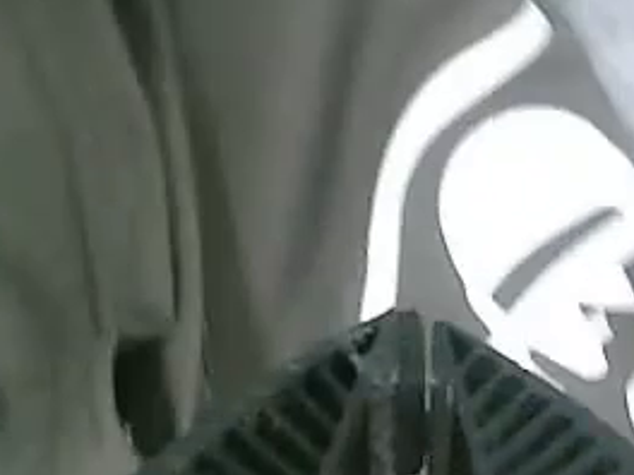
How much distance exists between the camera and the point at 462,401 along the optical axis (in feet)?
0.384

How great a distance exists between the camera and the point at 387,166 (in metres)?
0.200

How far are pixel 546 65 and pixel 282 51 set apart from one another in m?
0.049

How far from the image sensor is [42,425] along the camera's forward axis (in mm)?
215

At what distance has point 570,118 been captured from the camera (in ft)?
0.654

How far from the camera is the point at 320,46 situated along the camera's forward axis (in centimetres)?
19.7

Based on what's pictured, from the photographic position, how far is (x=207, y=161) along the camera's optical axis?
19.5 cm

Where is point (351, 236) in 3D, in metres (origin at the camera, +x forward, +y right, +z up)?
(0.200, 0.006, 0.000)

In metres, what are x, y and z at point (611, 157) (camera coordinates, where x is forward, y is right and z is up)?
(0.201, 0.056, 0.015)

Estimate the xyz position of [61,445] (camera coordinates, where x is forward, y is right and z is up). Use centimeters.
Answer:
(21.5, -4.6, -3.8)

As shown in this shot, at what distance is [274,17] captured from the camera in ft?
0.646

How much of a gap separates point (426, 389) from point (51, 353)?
0.102m

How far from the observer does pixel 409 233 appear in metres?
0.201

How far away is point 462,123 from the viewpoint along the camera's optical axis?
0.198m

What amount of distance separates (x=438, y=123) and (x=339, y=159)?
1.9 cm
